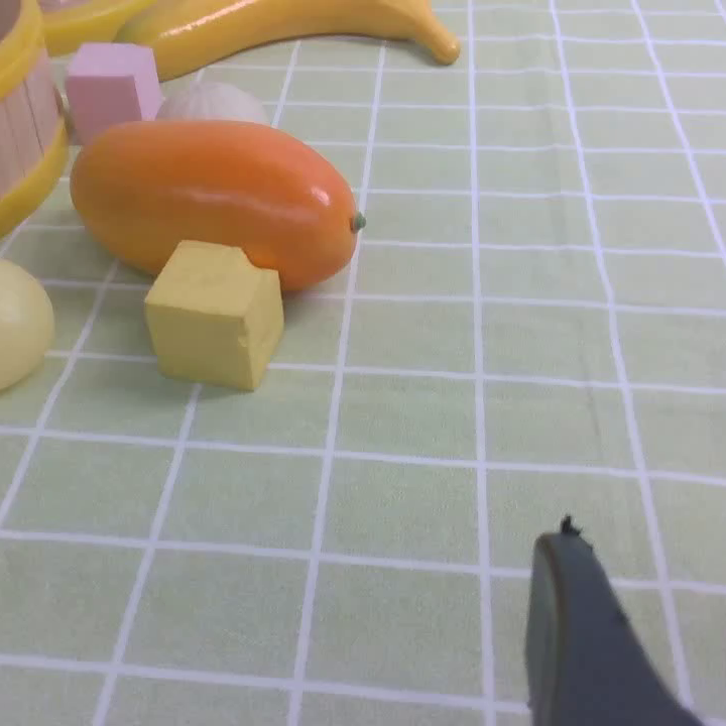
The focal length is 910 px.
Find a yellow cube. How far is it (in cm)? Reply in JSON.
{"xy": [213, 314], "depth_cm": 29.2}
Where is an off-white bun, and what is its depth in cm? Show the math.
Location: (213, 103)
Edges: (165, 99), (262, 104)
Span in pixels = √((262 − 165)² + (104 − 99)²) = 97 px
Actual span ≈ 4.3 cm
Distance = focal length × actual span / span in pixels = 910 × 4.3 / 97 = 40.3 cm
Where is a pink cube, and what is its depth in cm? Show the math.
Location: (113, 87)
Edges: (66, 97), (157, 77)
Span in pixels = √((157 − 66)² + (97 − 77)²) = 93 px
Actual span ≈ 4.3 cm
Distance = focal length × actual span / span in pixels = 910 × 4.3 / 93 = 42.1 cm
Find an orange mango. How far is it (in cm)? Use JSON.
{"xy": [211, 196], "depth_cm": 31.6}
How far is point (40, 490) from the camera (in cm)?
28.8
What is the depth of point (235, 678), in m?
0.239
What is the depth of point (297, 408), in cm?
30.4
